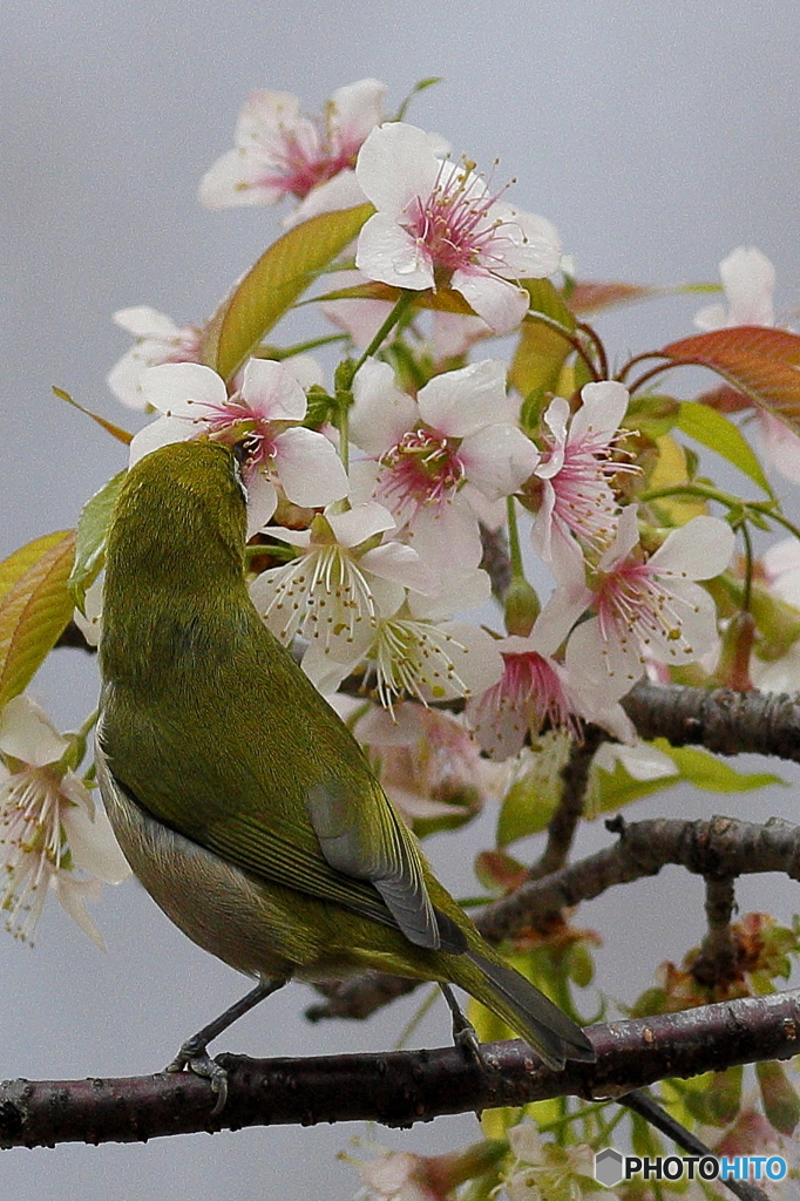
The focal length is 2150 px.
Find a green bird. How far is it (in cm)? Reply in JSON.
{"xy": [259, 777], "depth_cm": 27.5}
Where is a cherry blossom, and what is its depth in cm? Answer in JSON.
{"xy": [246, 421], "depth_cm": 28.3}
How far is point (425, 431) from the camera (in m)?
0.291
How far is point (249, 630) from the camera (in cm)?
28.8
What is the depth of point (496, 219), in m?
0.298
